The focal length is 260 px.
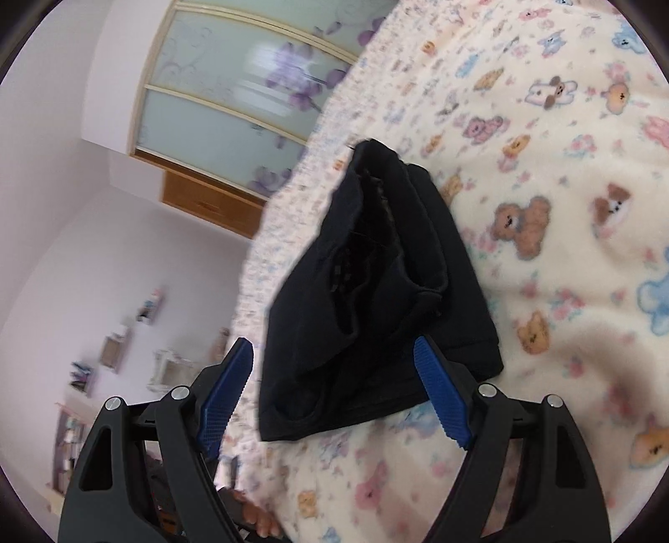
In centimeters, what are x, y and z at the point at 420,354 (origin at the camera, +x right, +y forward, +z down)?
(3.8, 10.5, 3.6)

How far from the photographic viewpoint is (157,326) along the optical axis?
86.66 inches

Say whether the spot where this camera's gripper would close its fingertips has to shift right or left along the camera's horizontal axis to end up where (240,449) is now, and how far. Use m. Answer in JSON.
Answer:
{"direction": "left", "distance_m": 0.210}

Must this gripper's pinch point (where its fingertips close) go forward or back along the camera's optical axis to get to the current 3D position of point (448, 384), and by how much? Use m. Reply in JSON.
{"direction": "back", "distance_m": 0.053}

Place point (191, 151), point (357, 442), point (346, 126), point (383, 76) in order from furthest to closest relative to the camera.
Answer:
point (191, 151) > point (346, 126) > point (383, 76) > point (357, 442)

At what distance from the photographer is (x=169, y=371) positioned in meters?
1.816

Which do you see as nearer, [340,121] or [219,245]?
[340,121]

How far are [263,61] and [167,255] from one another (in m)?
2.459

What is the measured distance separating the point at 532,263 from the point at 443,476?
11.3 cm

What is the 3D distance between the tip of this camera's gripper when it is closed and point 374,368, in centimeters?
5.2

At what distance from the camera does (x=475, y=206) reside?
0.149 metres

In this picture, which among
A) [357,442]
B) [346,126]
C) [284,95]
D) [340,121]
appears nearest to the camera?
[357,442]

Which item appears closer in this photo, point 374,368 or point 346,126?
point 374,368

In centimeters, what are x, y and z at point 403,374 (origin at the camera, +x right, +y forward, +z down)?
(4.3, 14.7, 6.3)

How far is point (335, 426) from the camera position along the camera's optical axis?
187 mm

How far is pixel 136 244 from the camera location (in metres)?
2.542

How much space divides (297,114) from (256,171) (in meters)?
0.713

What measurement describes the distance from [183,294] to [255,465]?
278.4 cm

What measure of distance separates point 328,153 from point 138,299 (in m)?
2.659

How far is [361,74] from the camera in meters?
0.783

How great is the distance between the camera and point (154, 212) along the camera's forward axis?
9.714 ft

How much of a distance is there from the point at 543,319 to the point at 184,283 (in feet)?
10.484

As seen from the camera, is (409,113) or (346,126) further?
(346,126)

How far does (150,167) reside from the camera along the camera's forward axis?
2.589 m

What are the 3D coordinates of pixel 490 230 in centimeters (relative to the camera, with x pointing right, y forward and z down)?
(9.3, 13.3, -2.5)

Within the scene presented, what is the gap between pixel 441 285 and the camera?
136 mm

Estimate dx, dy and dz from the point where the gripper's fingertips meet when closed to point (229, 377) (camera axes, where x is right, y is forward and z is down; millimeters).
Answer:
(-40, -44, 3)
